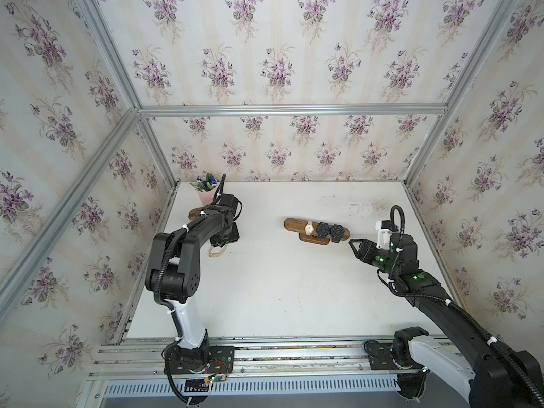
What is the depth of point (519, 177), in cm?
71.3
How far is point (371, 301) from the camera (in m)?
0.861
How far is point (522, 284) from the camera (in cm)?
70.7
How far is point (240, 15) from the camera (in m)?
0.765
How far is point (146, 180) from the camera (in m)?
1.032
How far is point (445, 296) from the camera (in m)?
0.545
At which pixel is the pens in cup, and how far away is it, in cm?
(207, 185), 103.4 cm
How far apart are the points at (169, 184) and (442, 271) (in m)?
1.236
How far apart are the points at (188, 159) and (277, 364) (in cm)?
90.5
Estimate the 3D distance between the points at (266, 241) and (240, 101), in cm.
55.6
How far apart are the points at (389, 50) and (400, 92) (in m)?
0.164
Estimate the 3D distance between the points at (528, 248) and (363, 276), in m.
0.470
